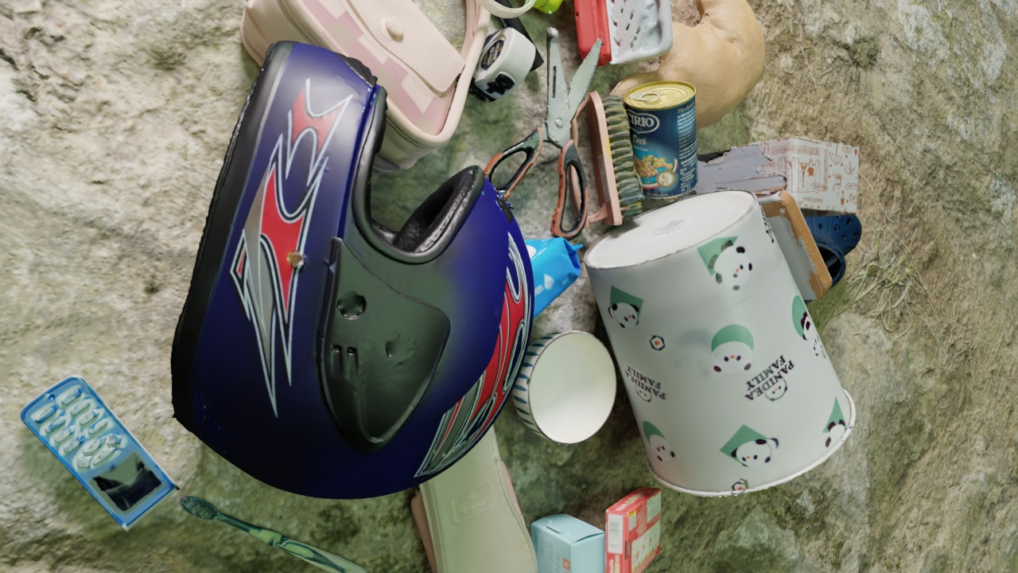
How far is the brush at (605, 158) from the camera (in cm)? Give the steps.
Edge pixels: (592, 91), (618, 225)
Actual span parallel to the image plane ≈ 14.9 cm
Apparent span = sqrt((618 - 592)^2 + (225 - 91)^2) = 136 px
Focal length ≈ 730 px
Depth = focal length * actual span / apparent span = 730 * 14.9 / 136 = 80.0 cm
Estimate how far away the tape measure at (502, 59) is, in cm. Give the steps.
Edge pixels: (471, 91), (528, 38)
Actual span parallel to the image plane ≈ 7.7 cm
Apparent span = sqrt((528 - 471)^2 + (91 - 38)^2) = 78 px
Depth = focal length * actual span / apparent span = 730 * 7.7 / 78 = 72.1 cm
